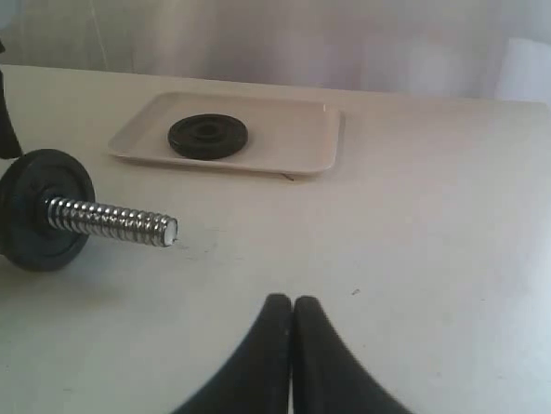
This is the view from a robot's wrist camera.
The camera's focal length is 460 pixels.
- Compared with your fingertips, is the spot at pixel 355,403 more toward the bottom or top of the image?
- bottom
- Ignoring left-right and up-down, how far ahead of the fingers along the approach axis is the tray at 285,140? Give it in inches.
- around 17.4 in
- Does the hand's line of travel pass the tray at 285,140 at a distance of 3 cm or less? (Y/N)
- N
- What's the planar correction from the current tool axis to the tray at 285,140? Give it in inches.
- left by 0.1 in, down by 2.0 in
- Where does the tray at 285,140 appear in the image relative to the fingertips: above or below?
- above
